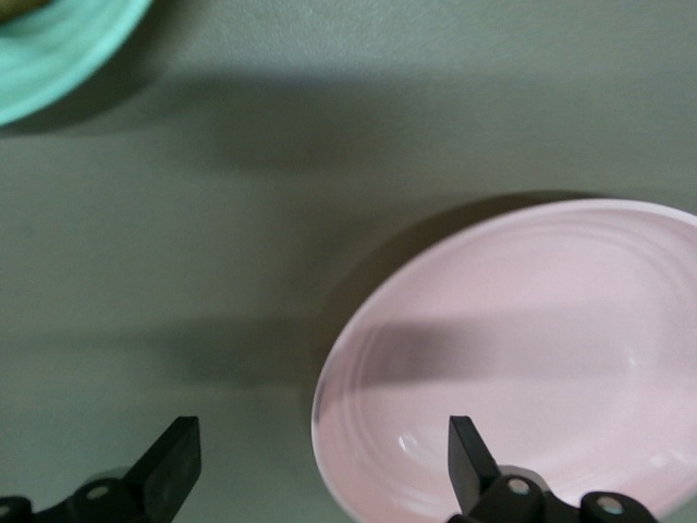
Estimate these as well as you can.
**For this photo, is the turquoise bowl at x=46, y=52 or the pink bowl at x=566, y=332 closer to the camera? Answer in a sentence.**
Out of the turquoise bowl at x=46, y=52 and the pink bowl at x=566, y=332, closest to the camera is the turquoise bowl.

